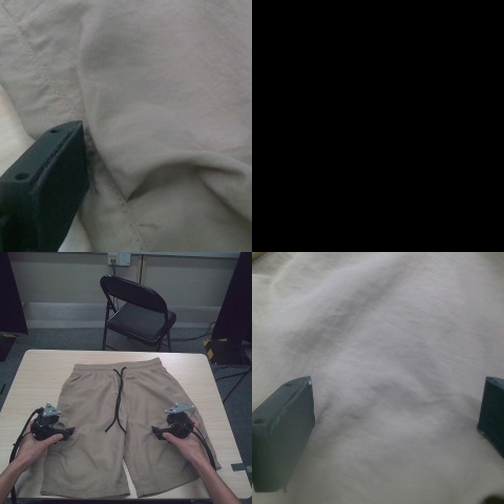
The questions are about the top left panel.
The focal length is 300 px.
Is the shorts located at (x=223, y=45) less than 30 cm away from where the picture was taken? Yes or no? yes
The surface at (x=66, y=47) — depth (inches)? 4.7 in
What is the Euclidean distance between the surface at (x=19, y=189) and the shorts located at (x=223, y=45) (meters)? 0.095 m
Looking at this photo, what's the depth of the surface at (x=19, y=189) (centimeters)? 6.5 cm
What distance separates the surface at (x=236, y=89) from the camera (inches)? 4.3 in
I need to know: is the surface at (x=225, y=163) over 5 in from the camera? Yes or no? no
